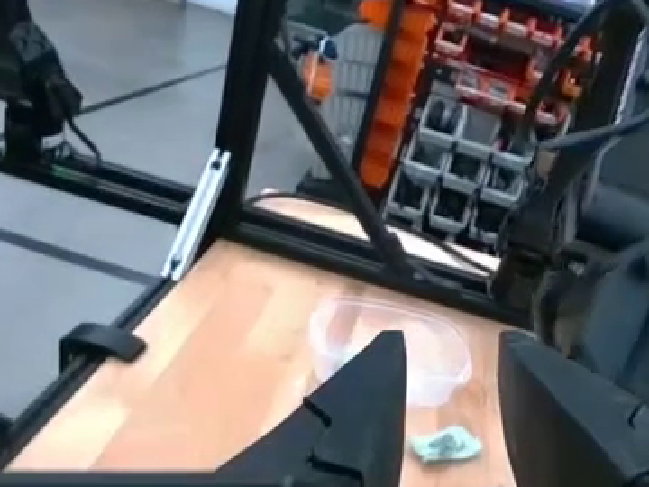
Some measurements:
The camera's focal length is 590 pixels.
Depth estimate for the surface at <541, 408>, please. (Unit: cm) Roughly is fine. Just the number.
8
Compute the norm of the vector from the surface at <435, 83> to the surface at <242, 368>. (Unit: cm) Roughly is fine. Just the number.
197
Would you say the surface at <242, 368> lies more than 28 cm from where the camera is? Reply YES or NO.
YES
Now find how far the surface at <191, 105> is from the surface at <184, 240>. (Unit: cm) Roughly is fine. Just the number.
307
